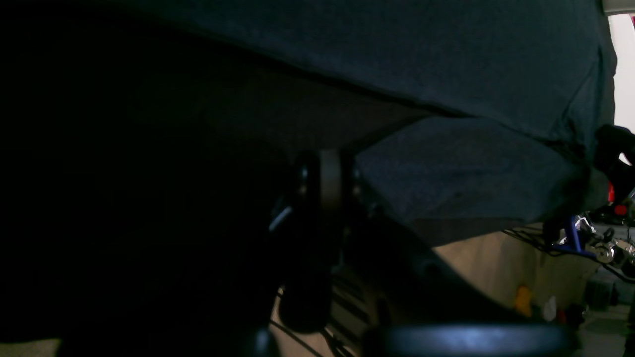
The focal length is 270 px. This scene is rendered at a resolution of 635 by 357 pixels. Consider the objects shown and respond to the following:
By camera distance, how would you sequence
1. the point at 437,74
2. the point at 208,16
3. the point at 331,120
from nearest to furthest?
the point at 208,16, the point at 331,120, the point at 437,74

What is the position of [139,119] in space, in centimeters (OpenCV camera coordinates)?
(-6.0, -2.0, 8.7)

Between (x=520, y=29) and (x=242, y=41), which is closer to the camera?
(x=242, y=41)

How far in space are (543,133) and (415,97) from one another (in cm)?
21.7

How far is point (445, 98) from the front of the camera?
0.611ft

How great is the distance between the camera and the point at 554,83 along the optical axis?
296mm

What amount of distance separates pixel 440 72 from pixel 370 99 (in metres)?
0.07

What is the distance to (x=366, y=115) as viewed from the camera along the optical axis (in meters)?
0.14

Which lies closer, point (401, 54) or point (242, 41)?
point (242, 41)

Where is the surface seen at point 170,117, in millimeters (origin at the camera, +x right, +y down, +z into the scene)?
(-52, -22, 93)

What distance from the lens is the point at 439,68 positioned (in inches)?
7.18

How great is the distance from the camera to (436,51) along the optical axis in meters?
0.18

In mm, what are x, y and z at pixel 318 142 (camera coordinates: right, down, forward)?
(-2, -19, 128)

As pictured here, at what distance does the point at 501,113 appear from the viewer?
0.769 feet

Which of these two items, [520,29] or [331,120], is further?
[520,29]

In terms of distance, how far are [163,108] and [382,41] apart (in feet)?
0.39

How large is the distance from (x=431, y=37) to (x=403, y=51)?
0.03m

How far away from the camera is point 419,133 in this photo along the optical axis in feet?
0.57

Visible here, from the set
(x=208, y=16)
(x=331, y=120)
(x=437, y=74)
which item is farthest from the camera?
(x=437, y=74)

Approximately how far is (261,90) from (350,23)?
0.07m

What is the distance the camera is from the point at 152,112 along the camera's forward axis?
3.53 inches

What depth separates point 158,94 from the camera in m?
0.09
